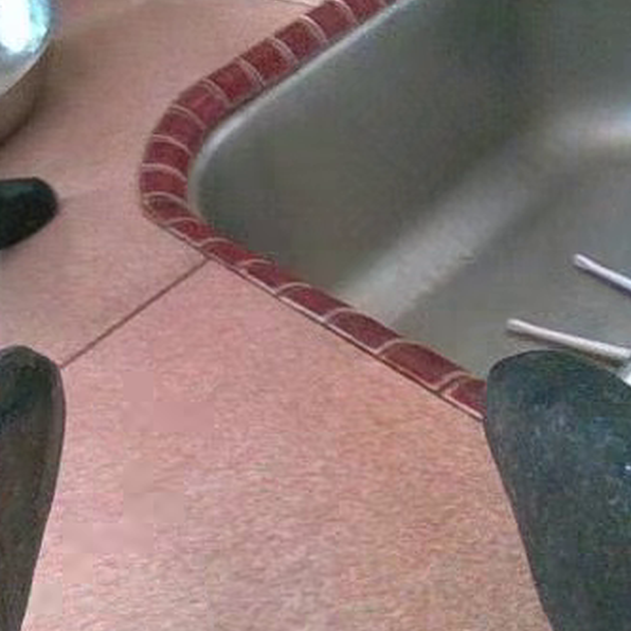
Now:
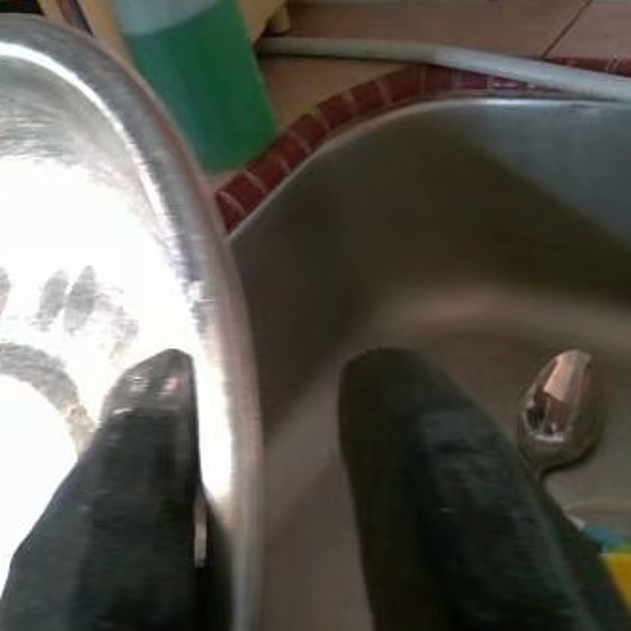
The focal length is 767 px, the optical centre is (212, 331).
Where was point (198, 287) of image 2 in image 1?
moved
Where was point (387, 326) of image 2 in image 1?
[552, 140]
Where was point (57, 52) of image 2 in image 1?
out of view
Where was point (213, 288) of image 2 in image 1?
moved
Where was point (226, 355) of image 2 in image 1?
moved
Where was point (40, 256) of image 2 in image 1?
out of view
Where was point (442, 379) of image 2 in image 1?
on the gripper
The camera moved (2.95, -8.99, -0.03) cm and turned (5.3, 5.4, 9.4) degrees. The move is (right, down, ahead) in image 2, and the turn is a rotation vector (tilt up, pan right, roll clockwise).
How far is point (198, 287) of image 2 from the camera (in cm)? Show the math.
Match in image 1: it moved, so can't triangulate
Depth by eye ≈ 8.5 cm
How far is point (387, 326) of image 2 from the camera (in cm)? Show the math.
Match in image 1: (552, 140)
Lens distortion: small
Without the rotation = (552, 140) rotated by (-5.3, -5.4, -9.4) degrees = (435, 175)
Disparity in y = 175 − 326 = -151 px
Pixels from centre = 175 − 331 = -156 px
Depth = (focal length × move down − pixels from centre × move ahead) / disparity = (767 × (-8.99) − (-156) × (-0.03)) / (-151) = (-6895.33 − 4.68) / (-151) = -6900.01 / (-151) = 45.7 cm
